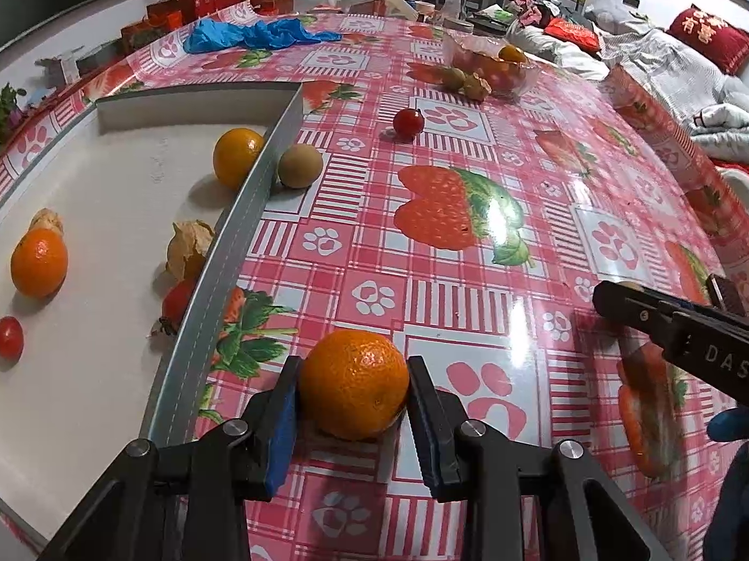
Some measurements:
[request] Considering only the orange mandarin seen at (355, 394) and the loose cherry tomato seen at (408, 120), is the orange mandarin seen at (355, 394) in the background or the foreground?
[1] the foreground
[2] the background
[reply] 1
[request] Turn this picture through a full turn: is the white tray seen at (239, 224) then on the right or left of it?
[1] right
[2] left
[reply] 2
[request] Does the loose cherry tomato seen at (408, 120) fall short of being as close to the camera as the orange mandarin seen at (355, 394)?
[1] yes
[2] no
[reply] 1
